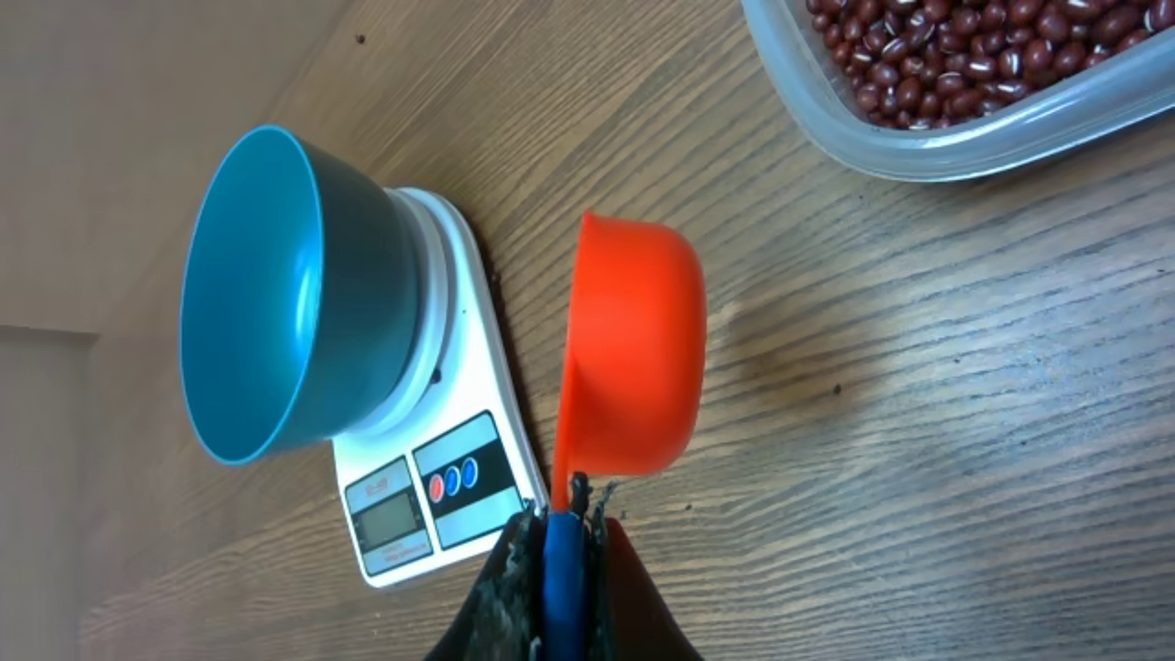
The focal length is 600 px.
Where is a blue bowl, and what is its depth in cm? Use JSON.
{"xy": [276, 388], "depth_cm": 35.5}
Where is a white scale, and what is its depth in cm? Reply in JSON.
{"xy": [434, 458], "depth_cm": 31.6}
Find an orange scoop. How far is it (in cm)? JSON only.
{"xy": [634, 360], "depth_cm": 12.5}
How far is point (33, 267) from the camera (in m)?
0.70
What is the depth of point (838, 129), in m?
0.15
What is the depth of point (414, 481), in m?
0.33
